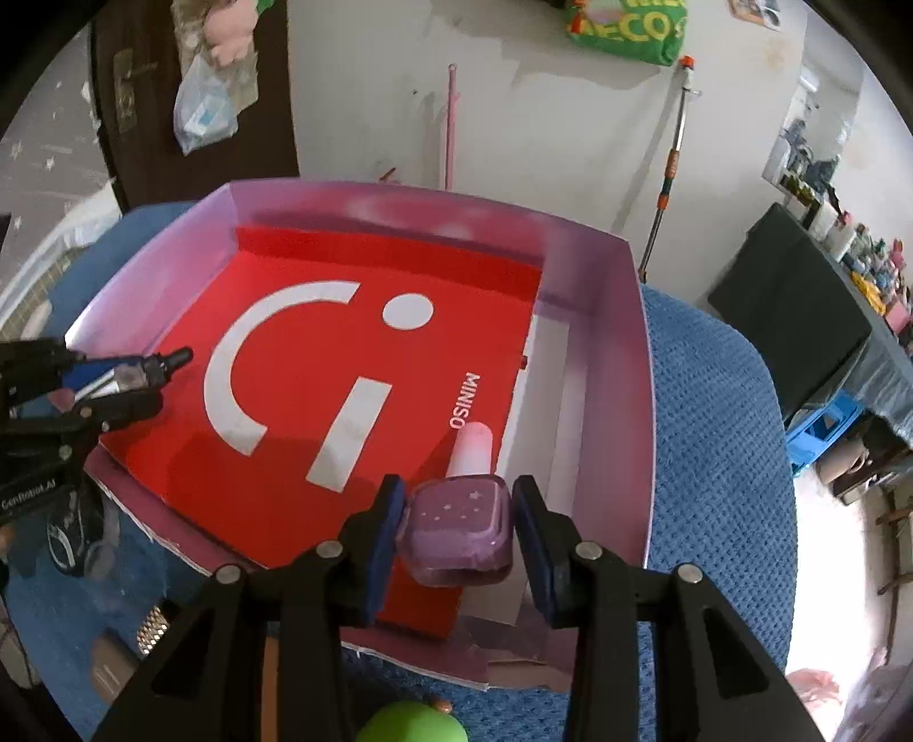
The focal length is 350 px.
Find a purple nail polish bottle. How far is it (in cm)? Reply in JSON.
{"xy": [460, 531], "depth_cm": 9.5}
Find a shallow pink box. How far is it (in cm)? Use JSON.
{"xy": [639, 353], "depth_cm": 13.1}
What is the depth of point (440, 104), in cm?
86.5
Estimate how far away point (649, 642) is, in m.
0.120
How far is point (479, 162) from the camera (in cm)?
102.3
